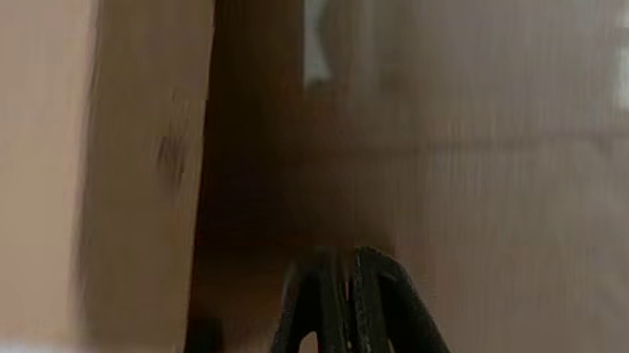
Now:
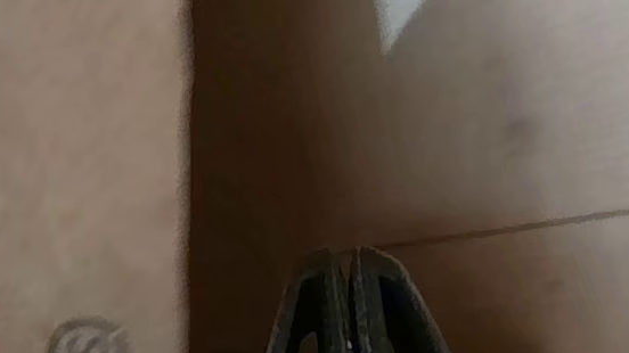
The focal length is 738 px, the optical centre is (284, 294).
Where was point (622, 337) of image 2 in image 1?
[451, 234]
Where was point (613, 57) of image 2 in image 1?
[460, 39]
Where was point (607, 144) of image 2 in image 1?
[452, 98]
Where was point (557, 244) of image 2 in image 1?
[414, 166]
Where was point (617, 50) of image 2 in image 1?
[463, 34]
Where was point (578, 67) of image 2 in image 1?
[437, 43]
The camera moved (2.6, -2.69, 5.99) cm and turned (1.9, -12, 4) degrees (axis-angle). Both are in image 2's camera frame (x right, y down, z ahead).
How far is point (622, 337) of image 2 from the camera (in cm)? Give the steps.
In image 1: (451, 234)
Lens distortion: small
Without the rotation = (451, 234) rotated by (-1.9, 12, -4) degrees = (619, 237)
Shift in y = 237 - 337 = -100 px
Pixels from centre = 237 - 294 = -57 px
Depth = (focal length * move down - pixels from centre * move ahead) / shift = (738 * (-2.69) - (-57) * 5.99) / (-100) = (-1985.22 - (-341.43)) / (-100) = -1643.79 / (-100) = 16.4 cm
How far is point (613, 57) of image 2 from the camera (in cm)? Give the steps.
In image 1: (460, 39)
Lens distortion: small
Without the rotation = (460, 39) rotated by (-1.9, 12, -4) degrees = (612, 31)
Shift in y = 31 - 57 = -26 px
Pixels from centre = 31 - 294 = -263 px
Depth = (focal length * move down - pixels from centre * move ahead) / shift = (738 * (-2.69) - (-263) * 5.99) / (-26) = (-1985.22 - (-1575.37)) / (-26) = -409.85 / (-26) = 15.8 cm
